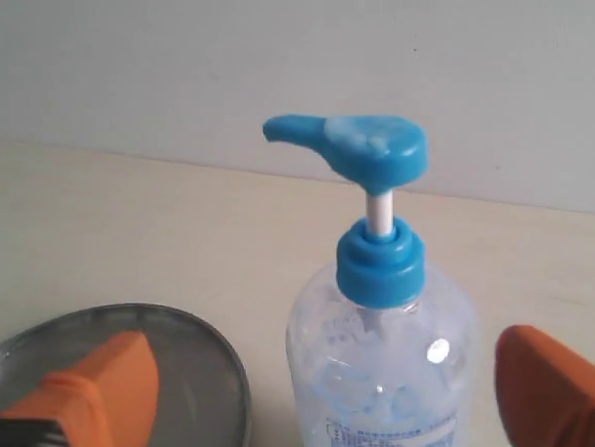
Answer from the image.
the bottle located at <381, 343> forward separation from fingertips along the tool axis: 6.7 cm
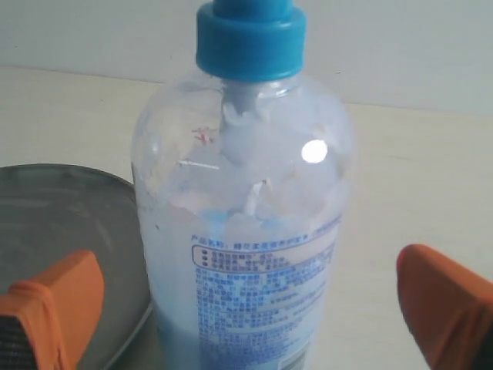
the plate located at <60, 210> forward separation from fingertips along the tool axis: 20.2 cm
